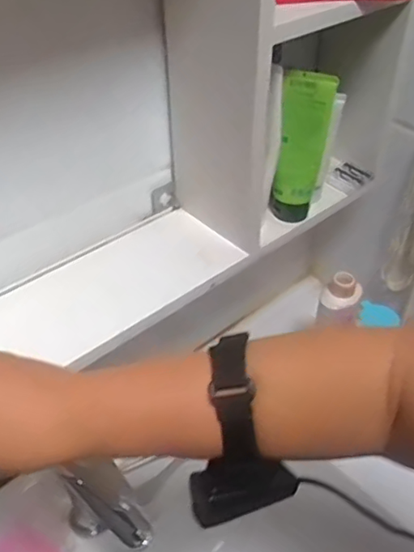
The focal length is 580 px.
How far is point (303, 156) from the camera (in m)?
0.541
